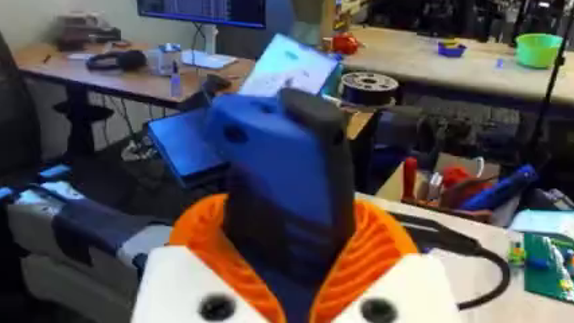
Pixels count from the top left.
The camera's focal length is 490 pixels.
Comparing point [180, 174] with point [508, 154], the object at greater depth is point [508, 154].
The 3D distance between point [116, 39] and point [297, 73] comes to 152 centimetres.
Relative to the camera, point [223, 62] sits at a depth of 210 centimetres.
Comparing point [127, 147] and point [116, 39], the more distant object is point [127, 147].
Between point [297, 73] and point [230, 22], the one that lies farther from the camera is point [230, 22].
